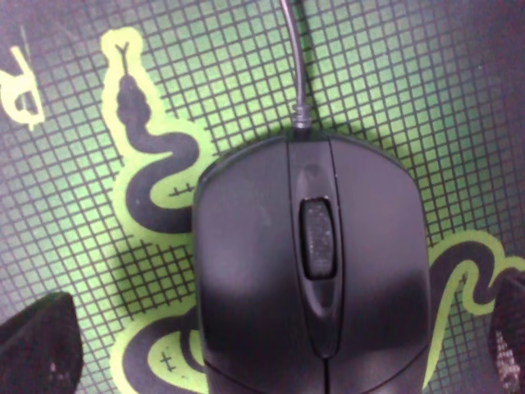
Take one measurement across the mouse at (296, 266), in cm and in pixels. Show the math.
True size: about 5.8 cm
Edge pixels: (194, 270), (427, 261)
Size in pixels = sqrt((427 - 194)^2 + (270 - 261)^2) = 233 px
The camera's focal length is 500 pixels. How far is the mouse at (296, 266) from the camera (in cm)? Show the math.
Distance from the camera = focal length * true size / size in pixels = 500 * 5.8 / 233 = 12.4 cm
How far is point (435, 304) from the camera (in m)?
0.15
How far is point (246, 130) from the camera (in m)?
0.13
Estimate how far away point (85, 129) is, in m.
0.13
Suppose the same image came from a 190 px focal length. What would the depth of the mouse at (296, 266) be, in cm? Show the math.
Distance from the camera = focal length * true size / size in pixels = 190 * 5.8 / 233 = 4.7 cm
